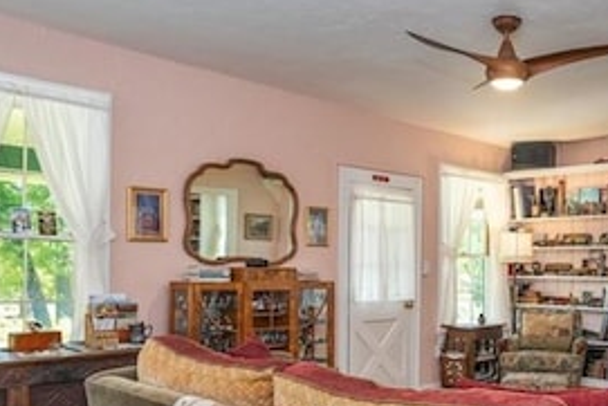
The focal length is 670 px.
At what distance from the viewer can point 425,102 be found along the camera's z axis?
560cm

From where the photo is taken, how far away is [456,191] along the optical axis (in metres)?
6.69

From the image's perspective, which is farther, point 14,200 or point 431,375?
point 431,375

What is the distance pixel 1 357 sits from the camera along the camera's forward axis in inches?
154

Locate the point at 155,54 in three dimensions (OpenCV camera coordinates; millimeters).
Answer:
(-907, -935, 4951)

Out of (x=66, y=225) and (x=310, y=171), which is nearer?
(x=66, y=225)

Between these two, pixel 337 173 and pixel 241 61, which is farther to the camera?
pixel 337 173

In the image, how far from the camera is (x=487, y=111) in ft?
18.9

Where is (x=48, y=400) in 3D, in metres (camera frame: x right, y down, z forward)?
(-1.36, 1.10, 3.94)

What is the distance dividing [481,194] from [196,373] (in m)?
5.03

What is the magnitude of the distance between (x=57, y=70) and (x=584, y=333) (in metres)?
5.03

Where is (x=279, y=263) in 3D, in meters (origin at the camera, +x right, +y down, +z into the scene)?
(-0.17, 0.49, 5.44)

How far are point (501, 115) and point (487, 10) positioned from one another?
7.91ft

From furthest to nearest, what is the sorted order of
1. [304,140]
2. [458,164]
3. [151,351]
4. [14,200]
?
[458,164] > [304,140] > [14,200] > [151,351]

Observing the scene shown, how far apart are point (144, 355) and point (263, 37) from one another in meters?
2.27

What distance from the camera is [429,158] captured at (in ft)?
21.3

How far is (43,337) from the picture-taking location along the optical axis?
416cm

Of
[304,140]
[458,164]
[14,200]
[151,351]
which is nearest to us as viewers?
[151,351]

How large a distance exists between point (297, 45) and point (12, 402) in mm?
2608

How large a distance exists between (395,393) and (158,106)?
3552mm

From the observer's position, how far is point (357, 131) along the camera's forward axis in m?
6.00

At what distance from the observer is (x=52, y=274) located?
456 cm

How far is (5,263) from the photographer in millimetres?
4415
